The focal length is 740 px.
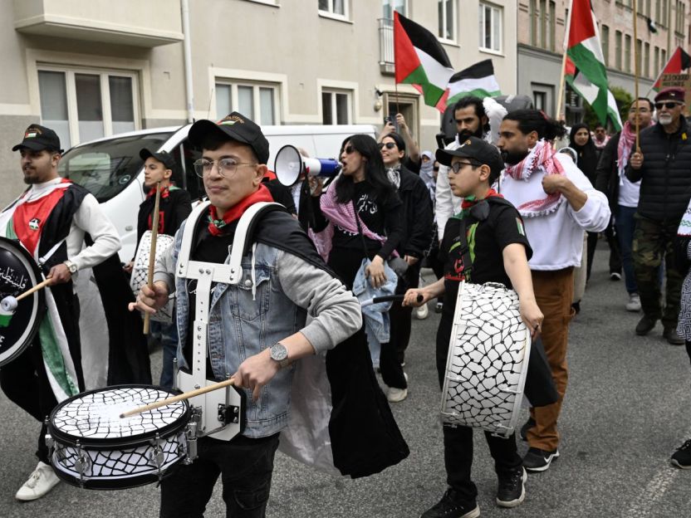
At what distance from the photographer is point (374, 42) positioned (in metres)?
19.3

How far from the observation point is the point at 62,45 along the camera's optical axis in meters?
12.1

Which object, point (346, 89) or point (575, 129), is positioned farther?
point (346, 89)

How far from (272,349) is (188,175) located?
685cm

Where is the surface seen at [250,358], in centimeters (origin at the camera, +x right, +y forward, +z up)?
(-28, 218, -29)

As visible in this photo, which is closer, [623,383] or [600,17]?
[623,383]

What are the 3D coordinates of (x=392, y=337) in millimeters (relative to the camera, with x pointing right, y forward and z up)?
(344, 5463, -577)

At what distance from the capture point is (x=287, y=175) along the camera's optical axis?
5405 millimetres

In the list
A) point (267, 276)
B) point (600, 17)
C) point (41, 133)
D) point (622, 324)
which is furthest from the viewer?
point (600, 17)

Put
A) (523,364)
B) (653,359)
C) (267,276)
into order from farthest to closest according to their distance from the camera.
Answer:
(653,359) > (523,364) > (267,276)

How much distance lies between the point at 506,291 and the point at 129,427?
1666 millimetres

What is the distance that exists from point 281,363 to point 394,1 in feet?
65.1

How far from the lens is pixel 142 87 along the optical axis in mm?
13475

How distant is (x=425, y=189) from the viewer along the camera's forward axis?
18.2 ft

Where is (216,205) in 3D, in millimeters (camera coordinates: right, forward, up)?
(-413, 2365, 171)

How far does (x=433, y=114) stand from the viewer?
2251 centimetres

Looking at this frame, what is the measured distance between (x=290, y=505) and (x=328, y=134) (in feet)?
24.5

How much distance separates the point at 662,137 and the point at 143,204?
4765 millimetres

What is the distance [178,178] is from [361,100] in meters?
11.6

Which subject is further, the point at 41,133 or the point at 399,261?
the point at 399,261

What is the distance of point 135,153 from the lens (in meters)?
8.45

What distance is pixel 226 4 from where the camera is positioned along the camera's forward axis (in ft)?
49.0

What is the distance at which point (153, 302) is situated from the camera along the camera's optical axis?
253cm
